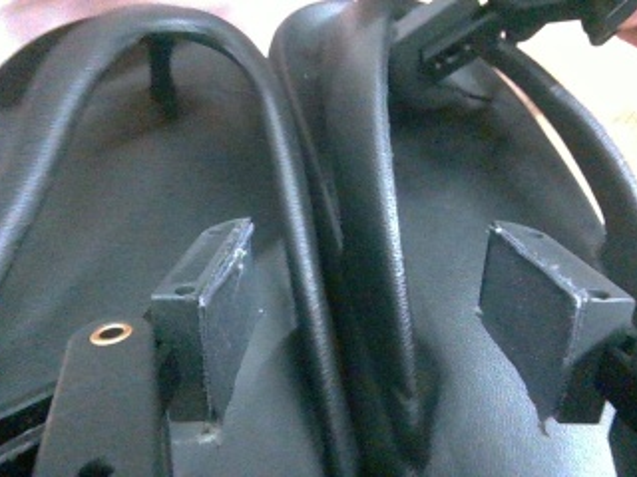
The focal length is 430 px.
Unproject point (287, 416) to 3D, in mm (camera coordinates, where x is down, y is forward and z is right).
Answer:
(47, 113, -8)

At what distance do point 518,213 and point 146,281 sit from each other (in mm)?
125

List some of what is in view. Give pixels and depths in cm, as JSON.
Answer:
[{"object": "sandals", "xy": [106, 199], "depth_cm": 14.8}]

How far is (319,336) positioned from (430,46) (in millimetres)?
97

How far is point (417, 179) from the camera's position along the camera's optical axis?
16.0 cm

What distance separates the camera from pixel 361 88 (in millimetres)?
120

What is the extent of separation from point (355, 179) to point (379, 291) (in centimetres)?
3.0

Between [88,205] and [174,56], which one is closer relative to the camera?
[88,205]

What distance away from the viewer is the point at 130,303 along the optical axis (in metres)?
0.110

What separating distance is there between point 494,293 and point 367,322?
0.034 m

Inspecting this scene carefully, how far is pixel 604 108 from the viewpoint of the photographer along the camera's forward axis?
8.99 inches

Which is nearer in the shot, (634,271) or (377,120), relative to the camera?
(377,120)

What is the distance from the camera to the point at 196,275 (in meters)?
0.076

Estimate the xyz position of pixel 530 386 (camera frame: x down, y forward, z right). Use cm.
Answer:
(2.9, 8.3, 4.1)

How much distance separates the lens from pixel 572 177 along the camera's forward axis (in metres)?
0.163

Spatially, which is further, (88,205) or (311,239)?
(88,205)

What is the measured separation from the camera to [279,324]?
116mm

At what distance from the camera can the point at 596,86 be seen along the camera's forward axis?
0.240m
